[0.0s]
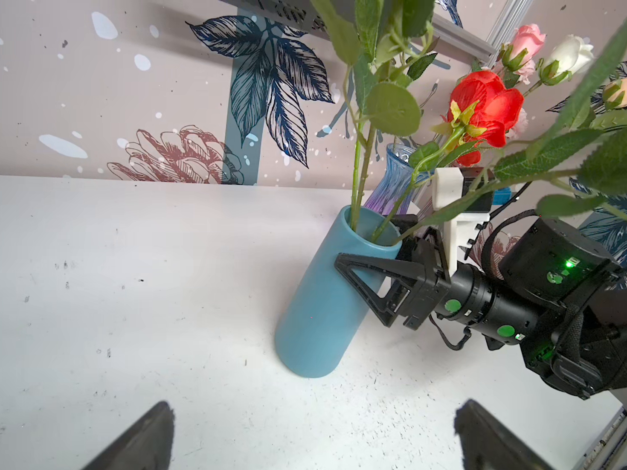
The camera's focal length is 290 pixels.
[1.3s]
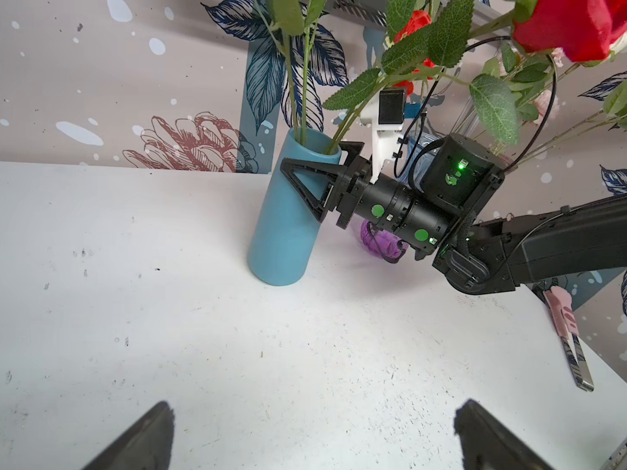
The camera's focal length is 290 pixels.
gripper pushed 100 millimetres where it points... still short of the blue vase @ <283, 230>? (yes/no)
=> yes
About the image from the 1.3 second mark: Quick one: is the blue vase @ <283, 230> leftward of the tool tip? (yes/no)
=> yes
